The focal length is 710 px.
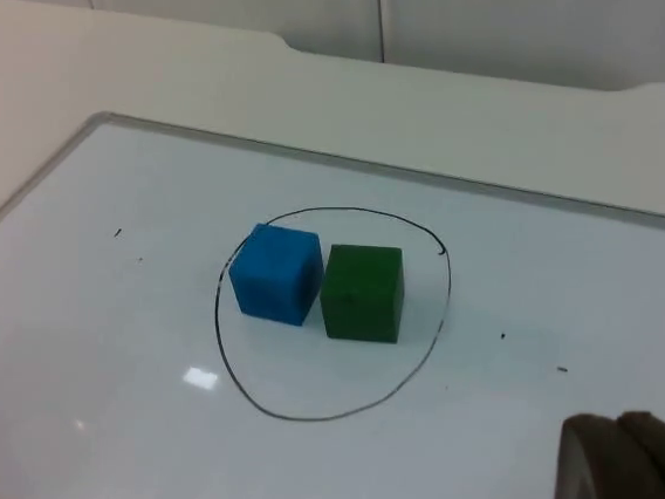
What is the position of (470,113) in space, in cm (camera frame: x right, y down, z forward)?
(13.2, -13.1, 68.8)

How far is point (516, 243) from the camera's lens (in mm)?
555

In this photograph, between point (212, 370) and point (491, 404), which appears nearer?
point (491, 404)

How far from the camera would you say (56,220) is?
0.635 meters

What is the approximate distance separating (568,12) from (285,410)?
47.9 cm

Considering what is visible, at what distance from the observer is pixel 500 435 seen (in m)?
0.441

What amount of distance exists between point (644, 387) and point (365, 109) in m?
0.379

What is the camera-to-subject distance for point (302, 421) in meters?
0.463

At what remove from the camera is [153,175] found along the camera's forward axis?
66.7 cm

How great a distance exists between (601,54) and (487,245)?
11.18 inches

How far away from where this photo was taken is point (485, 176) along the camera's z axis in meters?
0.621

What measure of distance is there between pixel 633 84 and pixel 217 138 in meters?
0.418

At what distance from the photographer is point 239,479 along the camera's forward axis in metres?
0.439

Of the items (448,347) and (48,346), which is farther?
(48,346)

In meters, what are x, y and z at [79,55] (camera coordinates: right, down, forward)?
(-0.293, -0.224, 0.842)

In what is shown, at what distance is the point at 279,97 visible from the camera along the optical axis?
741 millimetres

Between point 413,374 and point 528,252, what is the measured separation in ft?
0.469

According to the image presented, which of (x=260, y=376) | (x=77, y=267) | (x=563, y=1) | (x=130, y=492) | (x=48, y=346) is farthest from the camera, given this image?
(x=563, y=1)

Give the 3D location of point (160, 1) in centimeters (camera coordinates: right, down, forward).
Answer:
(-20.7, -30.0, 88.3)

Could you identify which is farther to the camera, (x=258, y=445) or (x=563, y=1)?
(x=563, y=1)

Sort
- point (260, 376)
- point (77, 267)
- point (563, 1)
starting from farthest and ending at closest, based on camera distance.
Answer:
point (563, 1)
point (77, 267)
point (260, 376)

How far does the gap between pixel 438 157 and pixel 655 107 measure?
209mm

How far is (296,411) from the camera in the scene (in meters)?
0.468
